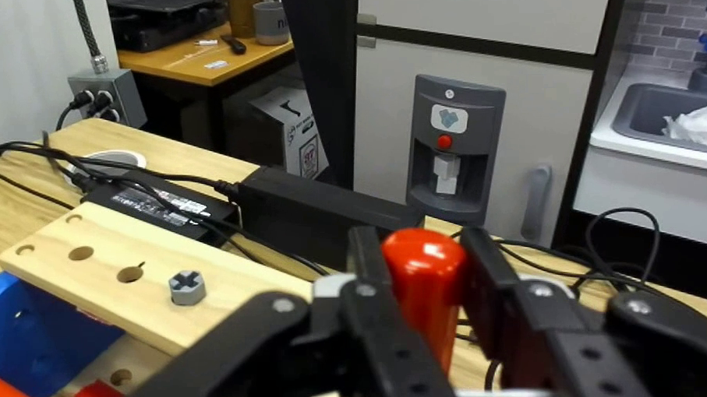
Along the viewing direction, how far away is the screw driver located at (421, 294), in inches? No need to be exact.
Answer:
Somewhere near 6 in.
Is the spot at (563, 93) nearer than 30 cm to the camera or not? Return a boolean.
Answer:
False
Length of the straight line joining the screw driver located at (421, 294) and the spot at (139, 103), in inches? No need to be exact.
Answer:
Approximately 41 in.
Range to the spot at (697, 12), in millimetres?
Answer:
That's 770 mm.
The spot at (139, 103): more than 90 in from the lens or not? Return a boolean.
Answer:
False
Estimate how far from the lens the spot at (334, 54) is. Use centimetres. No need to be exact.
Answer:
The depth is 113 cm.
